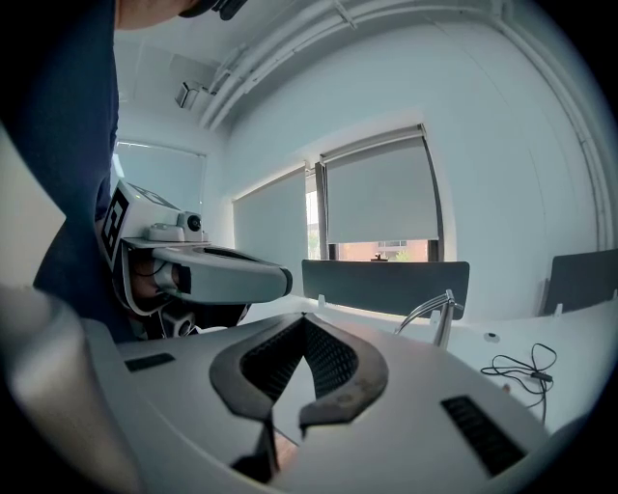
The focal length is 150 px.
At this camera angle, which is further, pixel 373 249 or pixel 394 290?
pixel 373 249

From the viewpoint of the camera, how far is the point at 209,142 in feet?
5.001

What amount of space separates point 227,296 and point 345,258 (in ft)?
3.547

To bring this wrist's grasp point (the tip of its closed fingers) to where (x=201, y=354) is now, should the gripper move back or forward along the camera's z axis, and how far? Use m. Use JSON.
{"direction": "back", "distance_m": 0.059}

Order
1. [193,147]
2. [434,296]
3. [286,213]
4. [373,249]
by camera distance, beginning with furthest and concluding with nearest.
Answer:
[193,147]
[286,213]
[373,249]
[434,296]

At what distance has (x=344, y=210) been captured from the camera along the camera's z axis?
0.969m

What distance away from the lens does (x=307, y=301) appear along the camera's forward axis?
0.859m

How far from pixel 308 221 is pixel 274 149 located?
69.8 cm

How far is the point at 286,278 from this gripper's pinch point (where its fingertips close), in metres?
0.029

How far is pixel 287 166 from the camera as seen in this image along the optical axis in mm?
1141

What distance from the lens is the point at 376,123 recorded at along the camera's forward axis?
0.655 m

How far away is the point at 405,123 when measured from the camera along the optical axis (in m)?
0.614

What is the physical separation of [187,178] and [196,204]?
0.345 metres

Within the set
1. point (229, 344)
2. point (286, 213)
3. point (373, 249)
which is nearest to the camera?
point (229, 344)

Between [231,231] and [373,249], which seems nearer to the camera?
[373,249]

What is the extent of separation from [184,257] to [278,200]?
1.261m

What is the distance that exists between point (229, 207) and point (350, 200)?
1.639m

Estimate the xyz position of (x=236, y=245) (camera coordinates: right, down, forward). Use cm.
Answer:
(-95.4, 1.1, 180.6)

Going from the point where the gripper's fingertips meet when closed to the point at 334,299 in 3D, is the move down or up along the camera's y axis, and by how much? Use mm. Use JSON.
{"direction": "down", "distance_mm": 242}

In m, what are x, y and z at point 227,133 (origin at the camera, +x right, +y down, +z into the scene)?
(-1.199, -1.646, 1.683)

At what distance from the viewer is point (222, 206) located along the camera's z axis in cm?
176.1

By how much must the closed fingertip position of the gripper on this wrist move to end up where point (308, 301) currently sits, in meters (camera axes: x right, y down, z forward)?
(0.007, 0.295, 0.752)

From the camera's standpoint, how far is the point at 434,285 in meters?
0.461

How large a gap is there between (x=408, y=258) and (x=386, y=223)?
0.943 feet

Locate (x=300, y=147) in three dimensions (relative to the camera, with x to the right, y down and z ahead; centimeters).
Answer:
(-5.5, -69.7, 92.7)

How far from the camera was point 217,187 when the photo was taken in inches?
66.69

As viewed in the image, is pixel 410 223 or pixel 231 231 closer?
pixel 410 223
